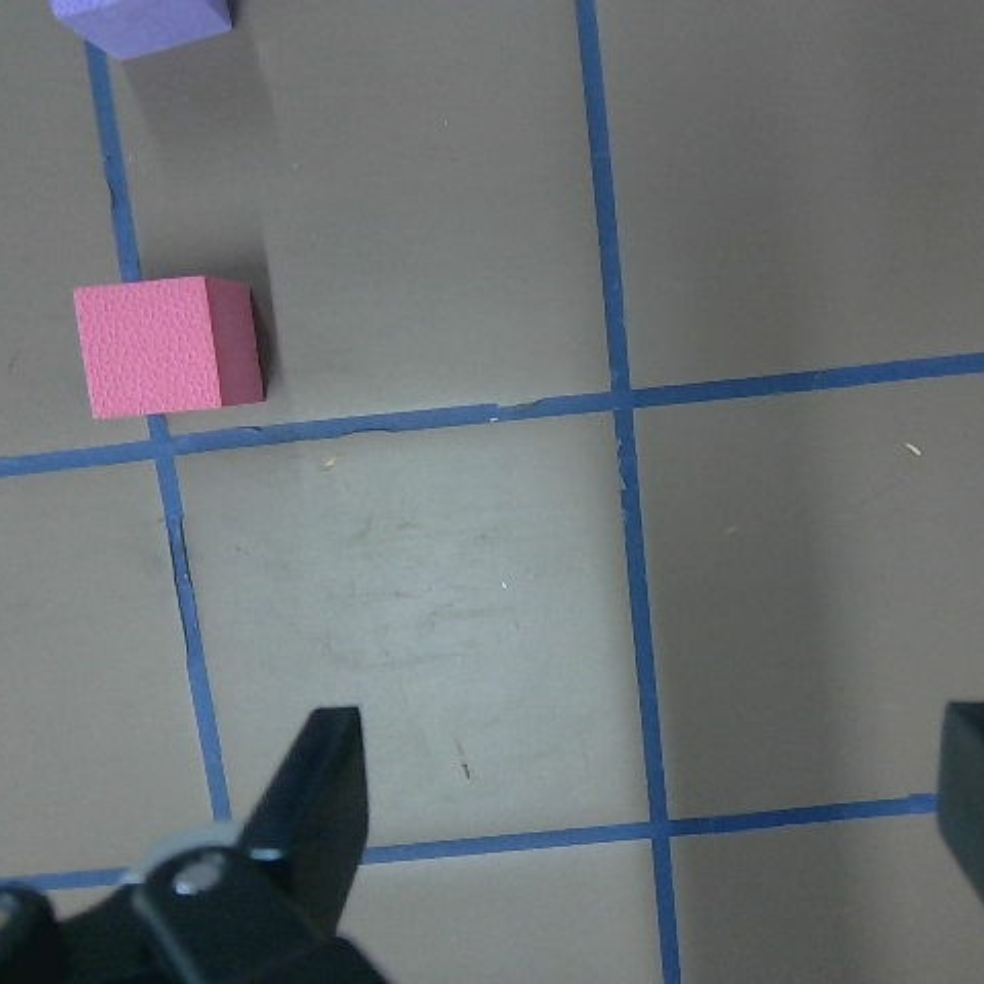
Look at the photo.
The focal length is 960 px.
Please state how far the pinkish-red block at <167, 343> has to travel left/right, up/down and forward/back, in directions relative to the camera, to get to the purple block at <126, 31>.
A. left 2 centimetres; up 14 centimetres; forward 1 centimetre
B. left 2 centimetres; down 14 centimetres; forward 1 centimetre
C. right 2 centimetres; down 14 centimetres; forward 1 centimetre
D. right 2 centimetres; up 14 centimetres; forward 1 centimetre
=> A.
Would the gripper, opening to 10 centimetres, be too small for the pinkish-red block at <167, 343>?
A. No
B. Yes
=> A.
